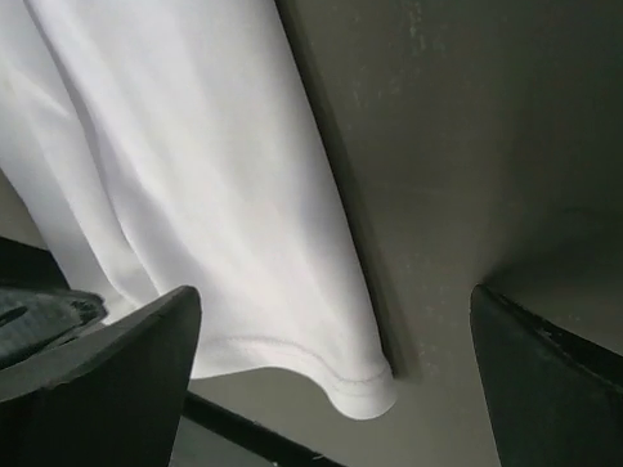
The picture puts the spot at (254, 381) at a depth of 0.275 meters.
The picture puts the spot at (84, 140) at a depth of 0.229 meters.
The picture puts the spot at (274, 48) at a depth of 0.139 meters.
The picture puts the spot at (36, 341) at a depth of 0.251 meters.
